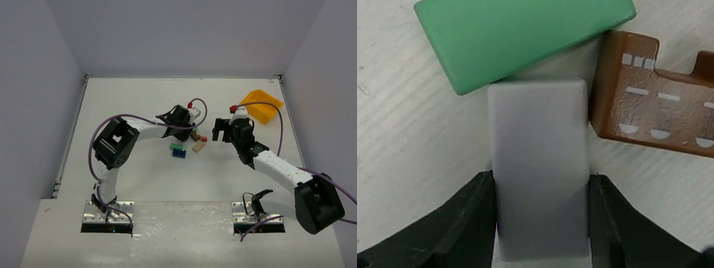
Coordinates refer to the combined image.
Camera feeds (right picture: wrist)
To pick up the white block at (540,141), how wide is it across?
Measured across, the white block at (540,141) comes to 0.030m.

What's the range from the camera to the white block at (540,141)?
From the lens, the white block at (540,141) is about 0.136m away.

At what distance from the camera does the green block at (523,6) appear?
The camera is separated from the green block at (523,6) by 0.127m.

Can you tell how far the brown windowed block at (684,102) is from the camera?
The brown windowed block at (684,102) sits 0.122m from the camera.

